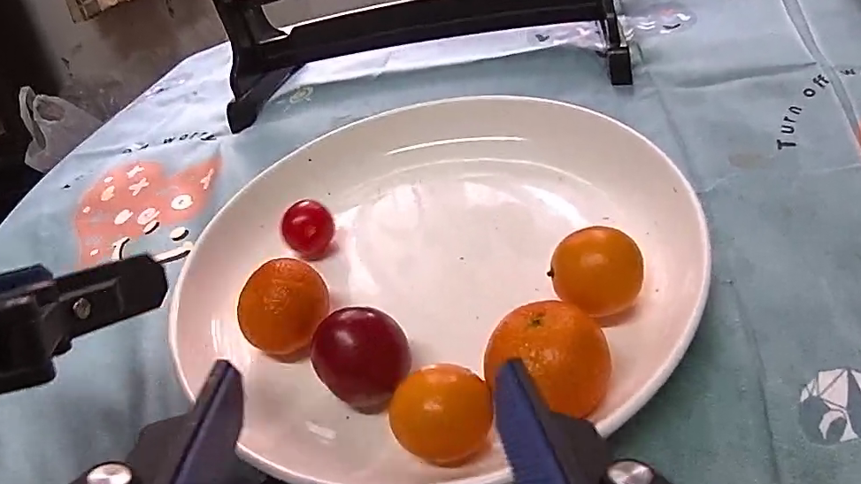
I'd like the distance from the camera to the big orange located at (x=283, y=299). Reply in plain English.
=> Depth: 23.4 centimetres.
I'm curious how wide the red tomato located at (x=308, y=227) is. Reply in plain English.
=> It's about 3.0 centimetres across.
